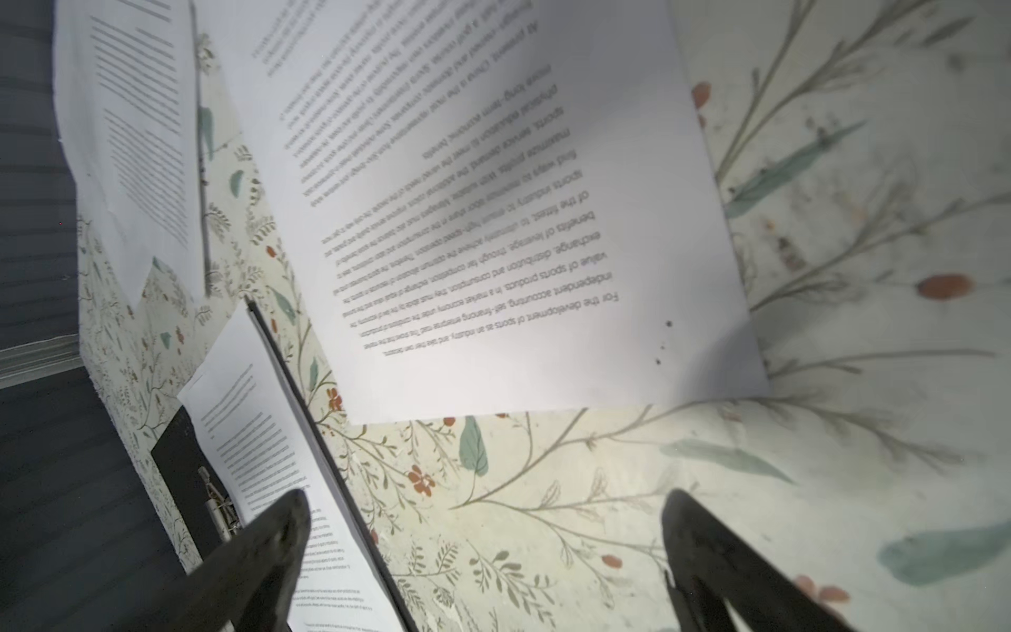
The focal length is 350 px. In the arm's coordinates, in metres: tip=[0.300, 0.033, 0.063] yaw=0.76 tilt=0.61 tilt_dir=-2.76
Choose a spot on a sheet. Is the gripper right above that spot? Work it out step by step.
Sheet: at (475, 143)
Where the gripper would land: (560, 415)
Offset right in the image ≈ -0.036 m
Offset up in the image ≈ 0.095 m
Image right, in the arm's axes = (cos(yaw), sin(yaw)) = (cos(0.76), sin(0.76)) = (0.725, 0.689)
Image up, in the arm's axes = (-sin(yaw), cos(yaw)) = (-0.689, 0.725)
Move = offset right × image right + offset up × image up = -0.036 × (0.725, 0.689) + 0.095 × (-0.689, 0.725) = (-0.092, 0.044) m
Target = tip + move = (0.300, 0.033) + (-0.092, 0.044) = (0.208, 0.077) m
Distance to move = √((-0.092)² + 0.044²) = 0.102 m
Lined up (within 0.02 m)? 0.102 ≥ 0.02, so no
